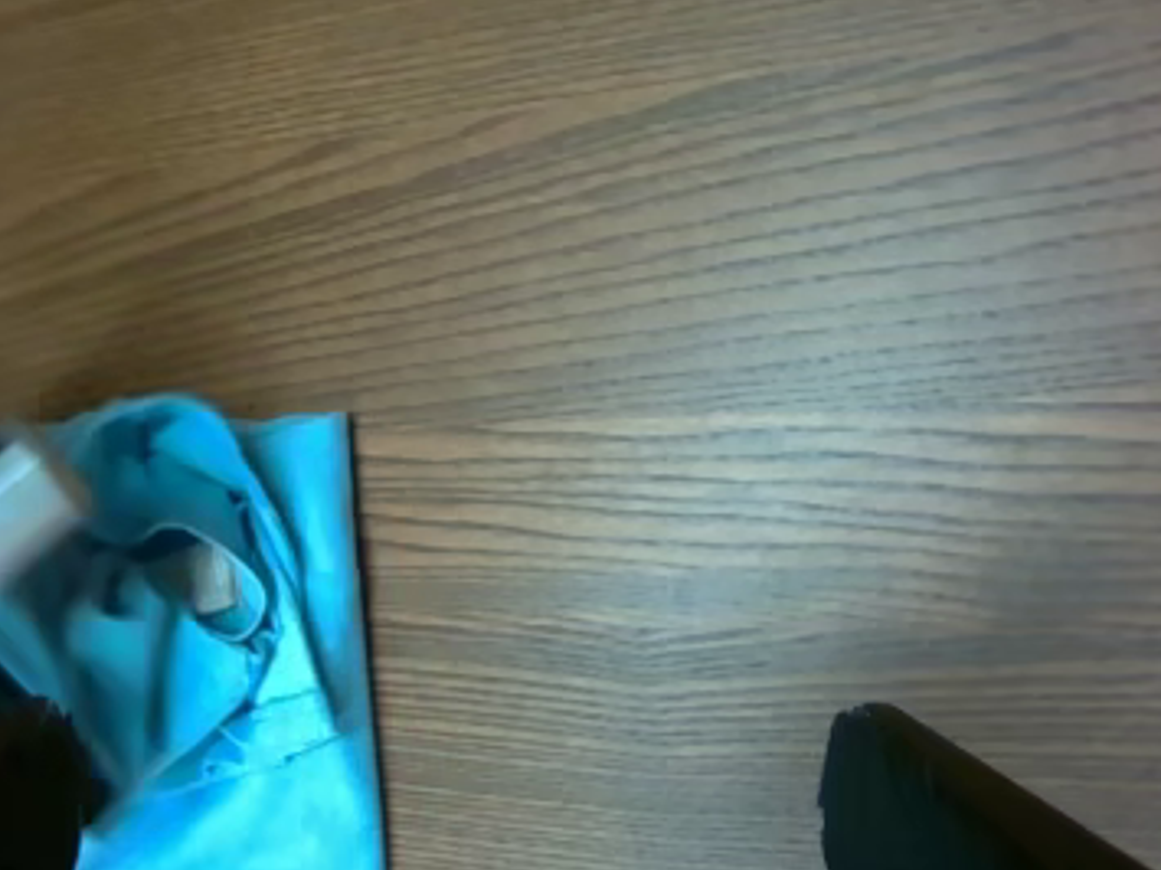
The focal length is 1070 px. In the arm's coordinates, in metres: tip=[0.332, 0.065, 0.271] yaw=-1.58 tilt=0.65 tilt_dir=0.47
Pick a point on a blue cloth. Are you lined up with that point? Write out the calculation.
Blue cloth: pixel (207, 681)
Where the gripper would land if it went straight down: (730, 584)
Error right in the image ≈ -0.176 m
Error up in the image ≈ -0.036 m
Image right, in the arm's axes = (cos(yaw), sin(yaw)) = (cos(-1.58), sin(-1.58)) = (-0.009, -1.000)
Image up, in the arm's axes = (-sin(yaw), cos(yaw)) = (1.000, -0.009)
Move = error right × image right + error up × image up = -0.176 × (-0.009, -1.000) + (-0.036) × (1.000, -0.009) = (-0.034, 0.176) m
Goal = tip + move = (0.332, 0.065) + (-0.034, 0.176) = (0.298, 0.241) m
Length of the move = √((-0.034)² + 0.176²) = 0.179 m
Lined up (within 0.02 m)? 0.179 ≥ 0.02, so no
